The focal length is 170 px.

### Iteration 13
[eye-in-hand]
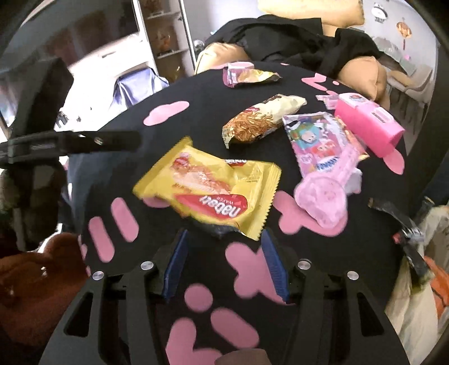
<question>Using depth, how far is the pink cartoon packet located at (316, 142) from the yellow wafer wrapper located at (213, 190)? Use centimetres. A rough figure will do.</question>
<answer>12 cm</answer>

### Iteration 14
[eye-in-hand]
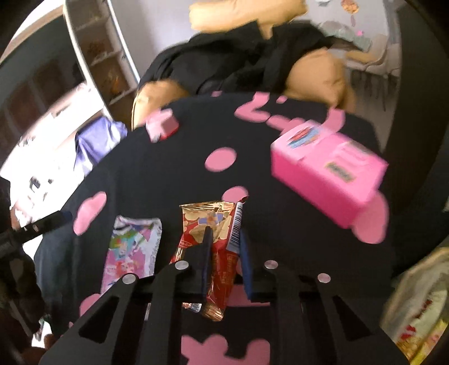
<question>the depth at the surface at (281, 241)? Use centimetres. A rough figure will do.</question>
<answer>15 cm</answer>
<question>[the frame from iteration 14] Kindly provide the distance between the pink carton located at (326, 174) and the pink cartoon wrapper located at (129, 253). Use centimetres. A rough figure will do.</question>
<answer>21 cm</answer>
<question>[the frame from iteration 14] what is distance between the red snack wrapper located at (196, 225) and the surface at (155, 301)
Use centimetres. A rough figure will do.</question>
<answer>8 cm</answer>
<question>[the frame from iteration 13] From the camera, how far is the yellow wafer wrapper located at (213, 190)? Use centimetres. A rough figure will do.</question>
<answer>15 cm</answer>
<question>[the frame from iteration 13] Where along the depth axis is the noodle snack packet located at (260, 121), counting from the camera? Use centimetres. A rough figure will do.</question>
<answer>19 cm</answer>
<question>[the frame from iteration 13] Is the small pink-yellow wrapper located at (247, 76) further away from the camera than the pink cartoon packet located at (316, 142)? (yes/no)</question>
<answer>yes</answer>
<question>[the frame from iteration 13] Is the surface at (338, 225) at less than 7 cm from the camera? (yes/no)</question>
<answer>no</answer>
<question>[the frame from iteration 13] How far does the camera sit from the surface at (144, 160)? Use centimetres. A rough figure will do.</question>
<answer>20 cm</answer>
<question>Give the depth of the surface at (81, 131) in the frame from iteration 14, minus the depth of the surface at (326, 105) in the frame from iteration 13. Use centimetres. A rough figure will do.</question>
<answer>95 cm</answer>
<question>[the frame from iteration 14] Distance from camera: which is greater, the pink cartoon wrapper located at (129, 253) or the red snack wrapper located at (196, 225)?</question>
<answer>the pink cartoon wrapper</answer>
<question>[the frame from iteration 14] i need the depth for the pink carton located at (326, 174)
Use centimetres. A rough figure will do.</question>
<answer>13 cm</answer>
